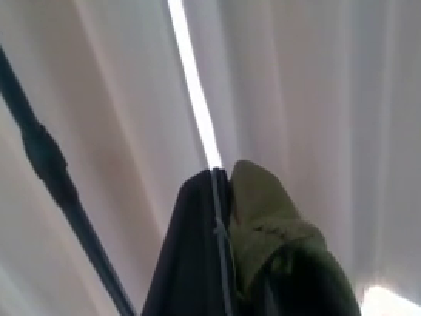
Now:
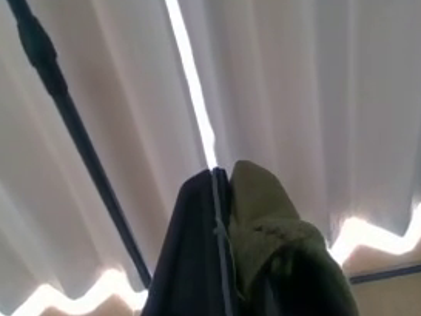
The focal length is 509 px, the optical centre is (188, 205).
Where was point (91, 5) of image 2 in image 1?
[103, 86]
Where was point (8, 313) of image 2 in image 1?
out of view
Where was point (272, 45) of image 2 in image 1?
[301, 126]
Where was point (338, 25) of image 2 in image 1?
[374, 105]
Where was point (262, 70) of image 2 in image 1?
[289, 150]
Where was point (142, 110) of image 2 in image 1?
[156, 190]
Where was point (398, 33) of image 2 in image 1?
out of view
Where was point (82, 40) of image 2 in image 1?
[92, 122]
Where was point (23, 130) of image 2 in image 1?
[26, 212]
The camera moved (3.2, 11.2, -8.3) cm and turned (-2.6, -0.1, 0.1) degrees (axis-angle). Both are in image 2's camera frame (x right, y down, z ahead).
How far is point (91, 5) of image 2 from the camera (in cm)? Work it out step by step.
In image 1: (103, 86)
Lens distortion: small
Corrected for the turn = (103, 86) rotated by (2.6, 0.1, -0.1) degrees = (103, 62)
Parallax in y = 62 − 5 = 57 px
Pixels from centre = 62 − 205 = -143 px
Depth = (focal length × move down − pixels from centre × move ahead) ÷ parallax = (509 × 11.2 − (-143) × (-8.3)) ÷ 57 = (5700.8 − 1186.9) ÷ 57 = 4513.9 ÷ 57 = 79.2 cm
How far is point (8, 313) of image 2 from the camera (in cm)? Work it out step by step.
In image 1: out of view, so can't triangulate
Estimated depth ≈ 135.9 cm
